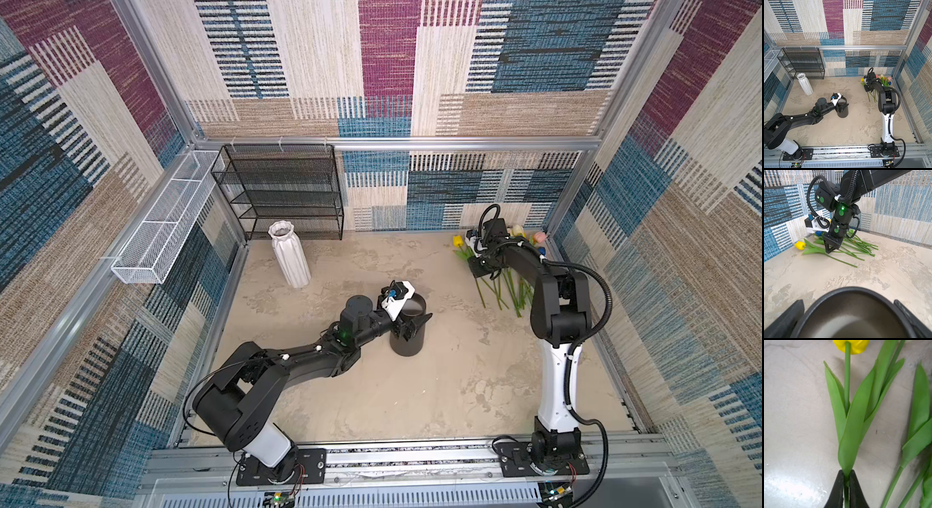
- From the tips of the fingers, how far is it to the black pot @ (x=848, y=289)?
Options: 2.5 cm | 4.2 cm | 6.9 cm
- 2.5 cm
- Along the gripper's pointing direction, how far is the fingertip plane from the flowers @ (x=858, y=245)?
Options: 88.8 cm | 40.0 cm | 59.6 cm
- 40.0 cm
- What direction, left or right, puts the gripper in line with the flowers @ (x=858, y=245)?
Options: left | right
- right
